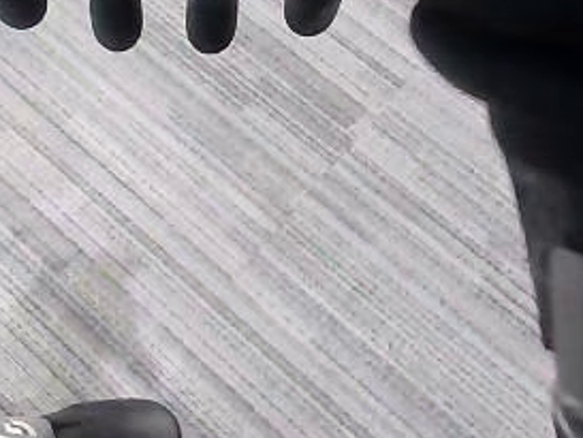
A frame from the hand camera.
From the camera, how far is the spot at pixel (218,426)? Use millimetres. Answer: 548 millimetres
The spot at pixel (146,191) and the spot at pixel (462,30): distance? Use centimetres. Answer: 53.5 centimetres
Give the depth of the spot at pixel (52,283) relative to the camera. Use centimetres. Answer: 54.8 centimetres
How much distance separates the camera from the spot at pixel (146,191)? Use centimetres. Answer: 58.4 centimetres
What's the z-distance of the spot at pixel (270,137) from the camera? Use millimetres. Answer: 619 millimetres
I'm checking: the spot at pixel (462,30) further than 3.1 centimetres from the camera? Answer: yep
